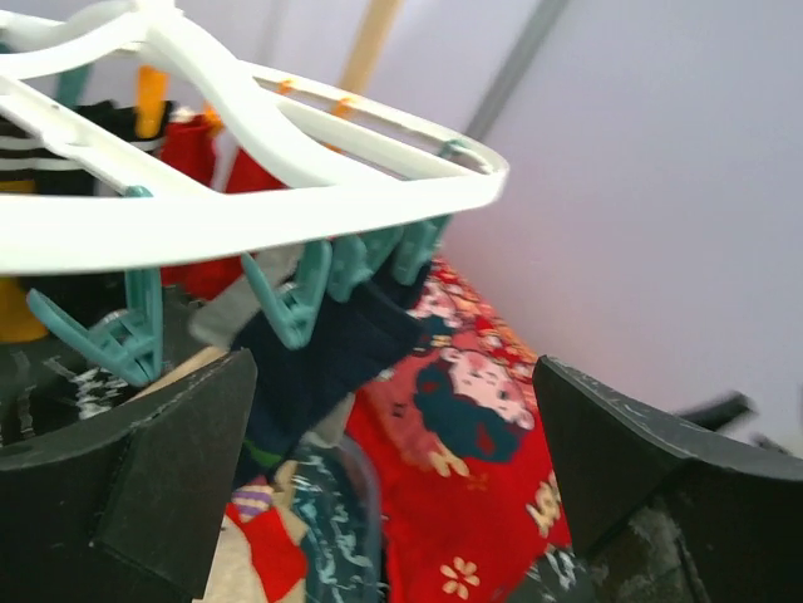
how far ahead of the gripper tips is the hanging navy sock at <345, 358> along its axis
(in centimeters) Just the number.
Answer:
6.7
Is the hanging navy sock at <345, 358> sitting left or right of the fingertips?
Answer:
left
